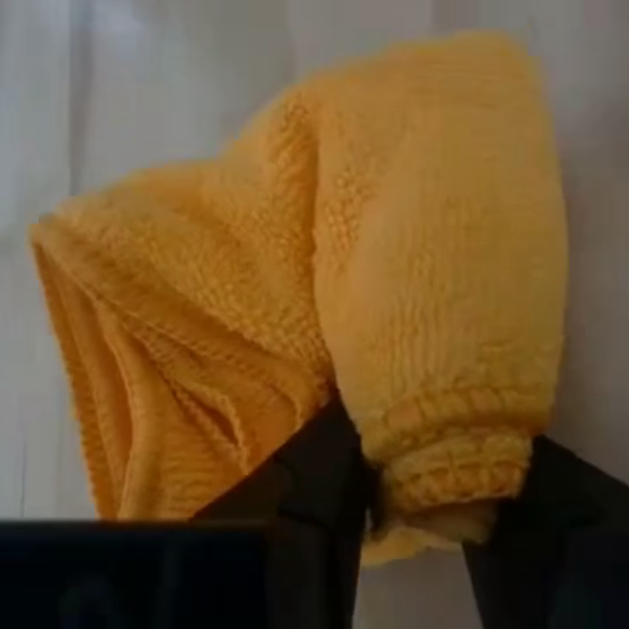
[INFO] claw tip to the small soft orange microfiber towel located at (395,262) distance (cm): 3.9
